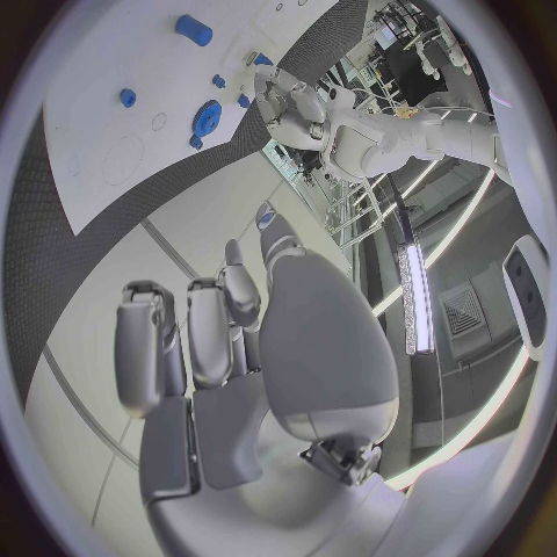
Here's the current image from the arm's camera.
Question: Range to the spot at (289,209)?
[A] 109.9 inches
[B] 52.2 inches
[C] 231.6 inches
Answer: B

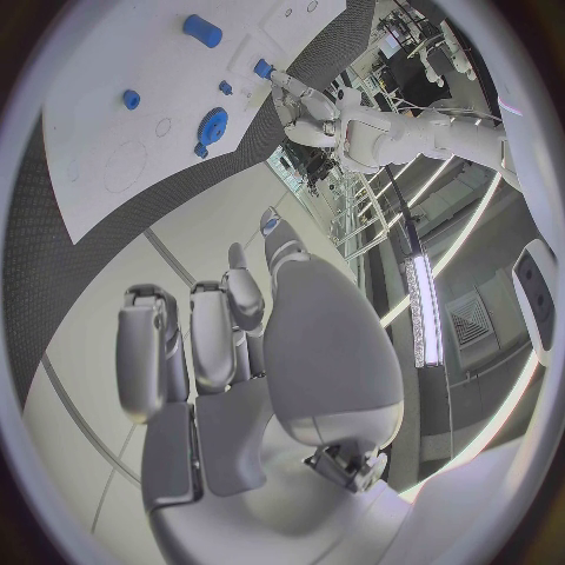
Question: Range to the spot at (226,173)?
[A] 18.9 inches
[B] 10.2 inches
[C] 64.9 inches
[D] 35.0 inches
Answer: A

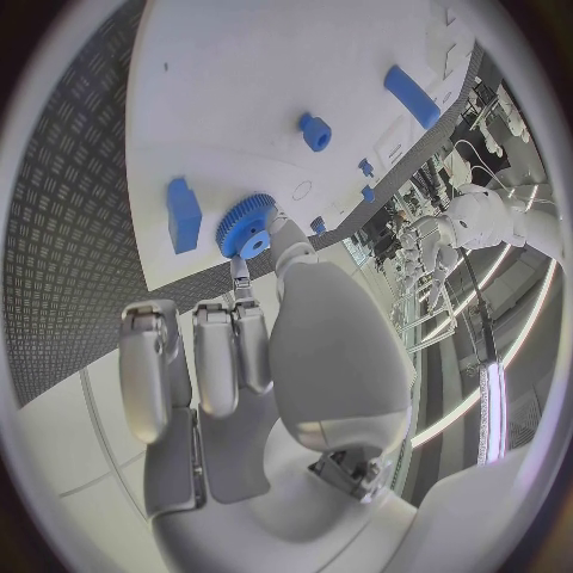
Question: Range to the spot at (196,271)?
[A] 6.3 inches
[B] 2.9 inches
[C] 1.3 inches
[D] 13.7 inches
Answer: A

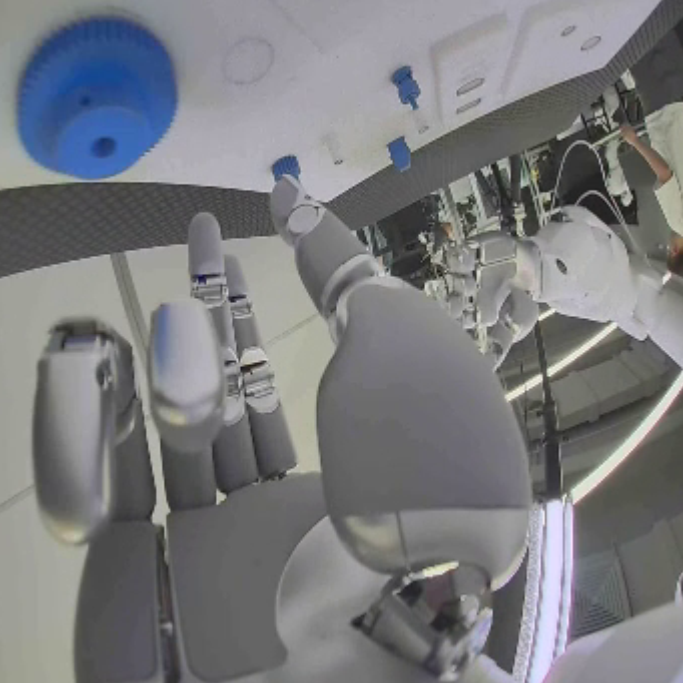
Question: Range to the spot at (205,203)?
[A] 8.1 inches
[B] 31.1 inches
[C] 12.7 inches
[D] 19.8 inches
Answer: A

